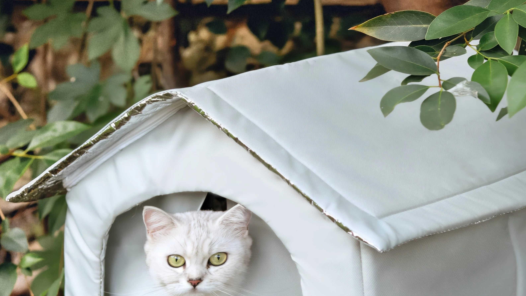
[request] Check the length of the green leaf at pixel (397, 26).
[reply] 2.8 inches.
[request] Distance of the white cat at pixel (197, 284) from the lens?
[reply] 37.6 inches.
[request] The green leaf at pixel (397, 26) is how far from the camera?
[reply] 34.2 inches.
